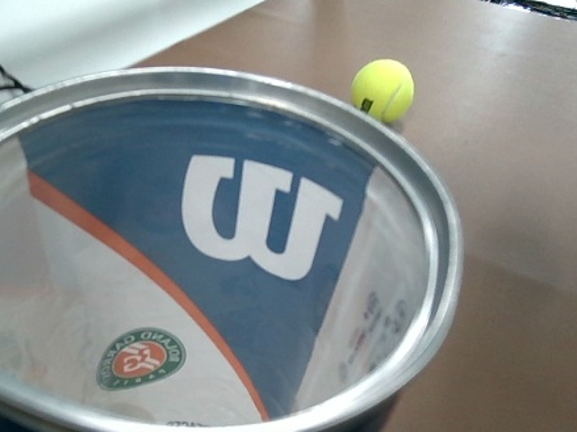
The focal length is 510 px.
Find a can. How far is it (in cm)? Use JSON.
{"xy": [178, 279], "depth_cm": 13.9}
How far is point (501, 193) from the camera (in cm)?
48.8
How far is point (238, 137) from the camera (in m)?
0.118
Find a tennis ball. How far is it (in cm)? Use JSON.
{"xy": [381, 86], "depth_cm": 54.8}
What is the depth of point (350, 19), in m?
0.851
